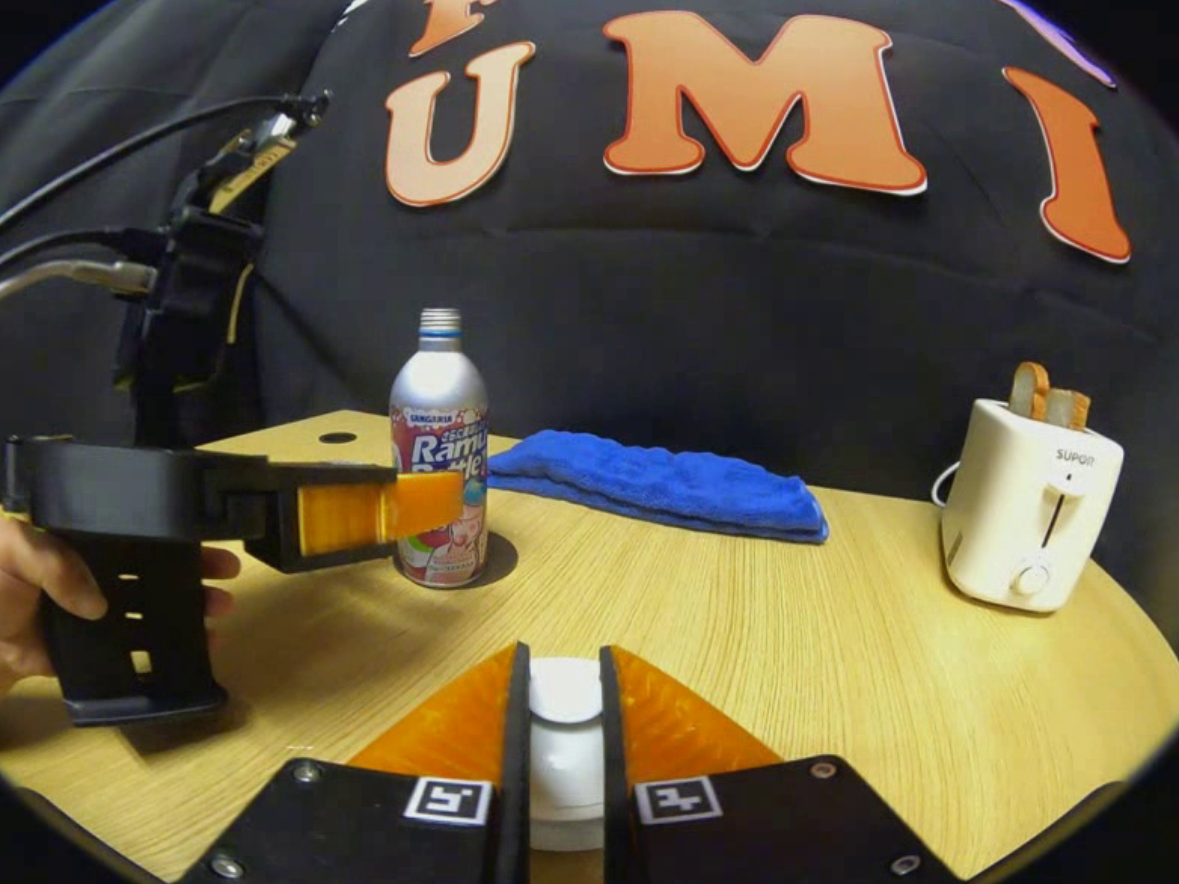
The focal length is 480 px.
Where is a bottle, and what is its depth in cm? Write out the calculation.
Position in the image: (437, 400)
Edges: (392, 448), (486, 448)
Size in the image = 486 − 392 = 94 px
Real size ≈ 5.6 cm
Distance = focal length × real size ÷ size in the image = 480 × 5.6 ÷ 94 = 28.6 cm
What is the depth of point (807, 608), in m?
0.29
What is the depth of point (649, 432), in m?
0.61
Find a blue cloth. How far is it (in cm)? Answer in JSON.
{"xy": [706, 491], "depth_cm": 46.3}
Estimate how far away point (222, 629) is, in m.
0.23
